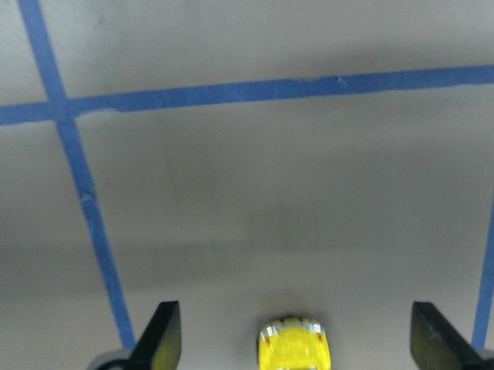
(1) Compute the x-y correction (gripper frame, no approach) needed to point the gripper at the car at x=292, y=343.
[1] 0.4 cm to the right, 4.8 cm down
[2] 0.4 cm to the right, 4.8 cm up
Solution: 1
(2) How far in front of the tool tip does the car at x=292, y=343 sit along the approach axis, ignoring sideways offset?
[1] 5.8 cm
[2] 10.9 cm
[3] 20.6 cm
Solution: 1
